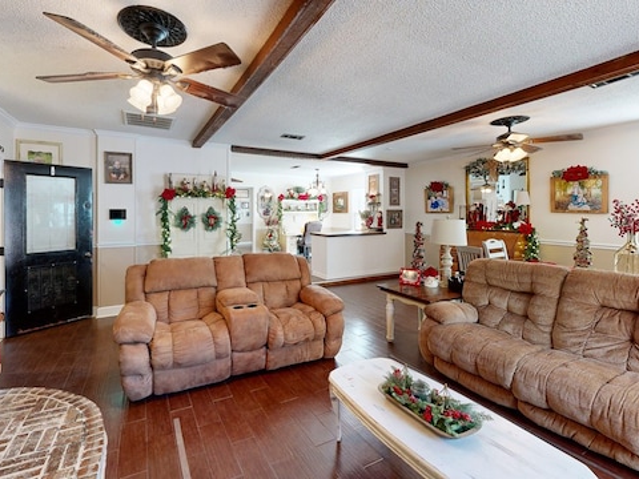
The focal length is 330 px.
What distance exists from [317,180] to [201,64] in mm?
7657

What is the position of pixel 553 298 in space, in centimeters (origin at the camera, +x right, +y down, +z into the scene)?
(178, 46, 270)

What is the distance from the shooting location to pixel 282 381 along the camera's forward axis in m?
2.79

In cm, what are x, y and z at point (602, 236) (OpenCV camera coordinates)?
(387, -5, 491)

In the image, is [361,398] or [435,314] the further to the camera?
[435,314]

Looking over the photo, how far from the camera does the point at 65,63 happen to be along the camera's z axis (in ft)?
7.70

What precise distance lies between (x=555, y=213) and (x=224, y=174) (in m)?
5.20

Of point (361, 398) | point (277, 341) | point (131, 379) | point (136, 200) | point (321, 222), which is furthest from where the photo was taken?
point (321, 222)

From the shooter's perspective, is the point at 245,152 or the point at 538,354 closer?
the point at 538,354

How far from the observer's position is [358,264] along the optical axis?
7.13 metres

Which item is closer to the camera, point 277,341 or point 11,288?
point 277,341

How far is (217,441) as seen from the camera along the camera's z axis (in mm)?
2023

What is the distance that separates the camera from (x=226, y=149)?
5.20 m

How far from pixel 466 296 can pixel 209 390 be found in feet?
8.07

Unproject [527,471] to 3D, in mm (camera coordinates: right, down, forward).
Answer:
(800, 905, 1354)

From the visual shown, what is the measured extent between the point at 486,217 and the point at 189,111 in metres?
5.20

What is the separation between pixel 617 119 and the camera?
4.37 m

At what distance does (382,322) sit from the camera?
435cm

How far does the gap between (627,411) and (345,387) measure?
1468 mm

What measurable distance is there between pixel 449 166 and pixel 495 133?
6.07ft

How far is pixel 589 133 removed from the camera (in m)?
4.97

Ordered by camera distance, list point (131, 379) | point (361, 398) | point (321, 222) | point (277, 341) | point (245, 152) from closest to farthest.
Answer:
point (361, 398), point (131, 379), point (277, 341), point (245, 152), point (321, 222)

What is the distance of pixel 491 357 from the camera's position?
244 cm
